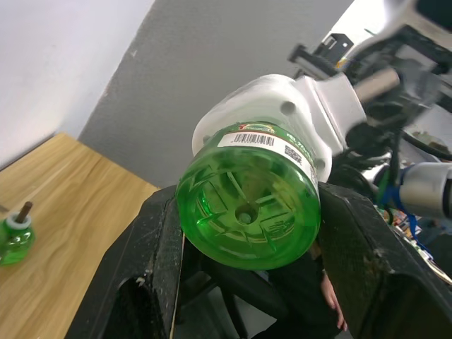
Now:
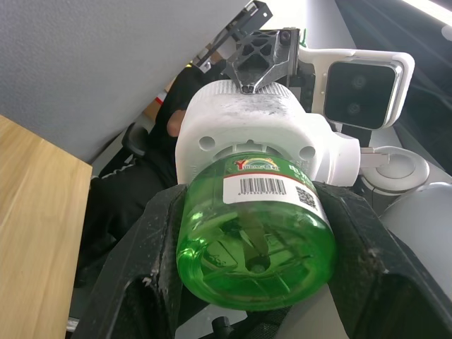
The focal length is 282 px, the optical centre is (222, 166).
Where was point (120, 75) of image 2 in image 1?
hidden
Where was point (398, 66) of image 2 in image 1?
out of view
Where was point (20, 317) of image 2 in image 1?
out of view
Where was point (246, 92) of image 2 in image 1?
moved
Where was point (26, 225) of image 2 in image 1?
hidden
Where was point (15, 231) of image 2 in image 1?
hidden
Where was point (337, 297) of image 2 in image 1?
on the gripper
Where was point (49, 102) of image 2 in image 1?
[151, 151]
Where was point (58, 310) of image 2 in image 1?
out of view
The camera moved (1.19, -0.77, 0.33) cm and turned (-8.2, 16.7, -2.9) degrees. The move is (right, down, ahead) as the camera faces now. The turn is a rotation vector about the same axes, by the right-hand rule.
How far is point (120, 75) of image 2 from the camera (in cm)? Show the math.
Match in image 1: hidden, so can't triangulate
Depth by eye ≈ 73.1 cm
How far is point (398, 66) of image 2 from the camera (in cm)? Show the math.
Match in image 1: out of view, so can't triangulate
Depth by eye ≈ 16.1 cm
